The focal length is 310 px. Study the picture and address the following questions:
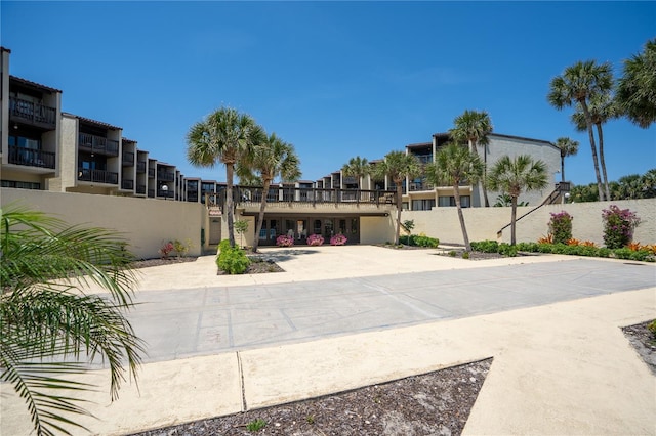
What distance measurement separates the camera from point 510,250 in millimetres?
18016

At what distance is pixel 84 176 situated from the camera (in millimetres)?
25969

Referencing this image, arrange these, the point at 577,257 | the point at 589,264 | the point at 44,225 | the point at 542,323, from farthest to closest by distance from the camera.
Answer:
1. the point at 577,257
2. the point at 589,264
3. the point at 542,323
4. the point at 44,225

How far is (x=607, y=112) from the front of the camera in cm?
2425

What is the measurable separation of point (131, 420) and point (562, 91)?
3064 cm

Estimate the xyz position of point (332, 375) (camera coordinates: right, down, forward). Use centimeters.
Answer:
(6, 211, 416)

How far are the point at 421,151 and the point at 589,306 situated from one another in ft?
104

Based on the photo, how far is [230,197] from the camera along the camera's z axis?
15672 mm

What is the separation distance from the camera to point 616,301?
7961 mm

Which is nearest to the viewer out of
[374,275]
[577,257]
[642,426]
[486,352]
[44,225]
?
[44,225]

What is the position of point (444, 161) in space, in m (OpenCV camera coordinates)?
(7.10, -3.47, 18.98)

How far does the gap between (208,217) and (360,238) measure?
484 inches

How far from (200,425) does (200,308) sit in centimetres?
436

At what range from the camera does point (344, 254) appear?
19.0m

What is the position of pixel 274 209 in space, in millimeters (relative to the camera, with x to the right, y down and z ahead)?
(-3872, -627, 22375)

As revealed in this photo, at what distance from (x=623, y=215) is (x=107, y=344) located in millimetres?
23907

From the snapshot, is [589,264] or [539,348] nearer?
[539,348]

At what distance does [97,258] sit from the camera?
2291 millimetres

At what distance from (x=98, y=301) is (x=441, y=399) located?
3.66m

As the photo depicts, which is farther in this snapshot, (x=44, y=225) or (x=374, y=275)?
(x=374, y=275)

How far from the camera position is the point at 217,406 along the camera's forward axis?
11.3 ft

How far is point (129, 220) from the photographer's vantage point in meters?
14.0

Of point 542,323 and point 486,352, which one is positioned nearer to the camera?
point 486,352
